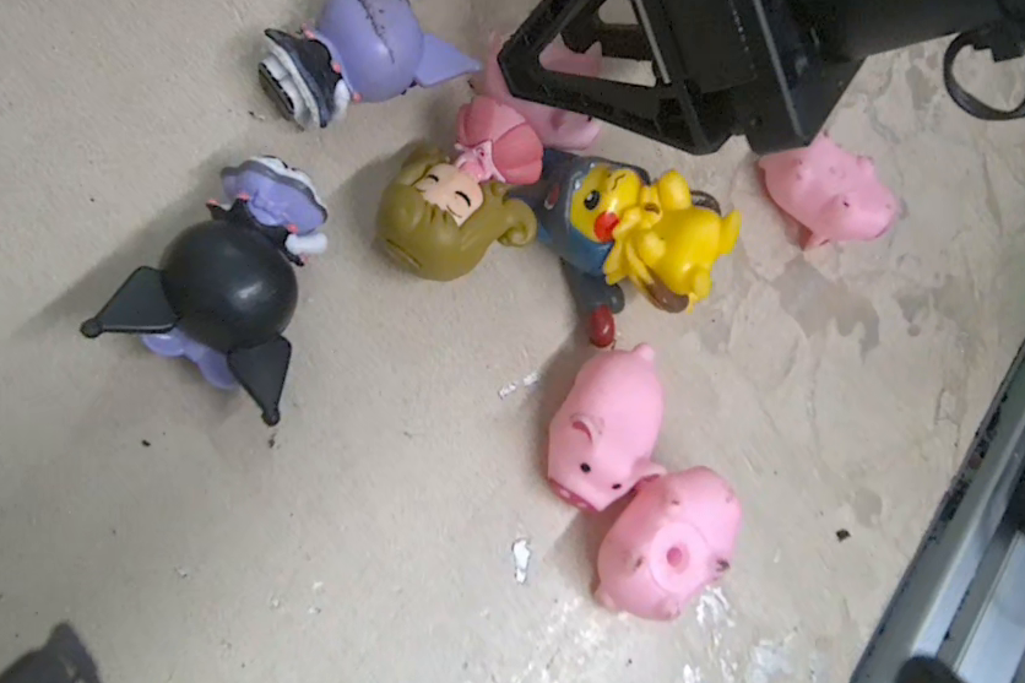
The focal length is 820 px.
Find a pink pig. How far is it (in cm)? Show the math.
Location: (668, 547)
Opposite edges: (626, 611), (718, 475)
Size in pixels = sqrt((718 - 626)^2 + (611 - 475)^2) = 164 px
Real size ≈ 4.6 cm
Depth = focal length * real size / size in pixels = 820 * 4.6 / 164 = 23.0 cm
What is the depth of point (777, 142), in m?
0.204
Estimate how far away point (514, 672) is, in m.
0.241
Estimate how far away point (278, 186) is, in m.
0.233
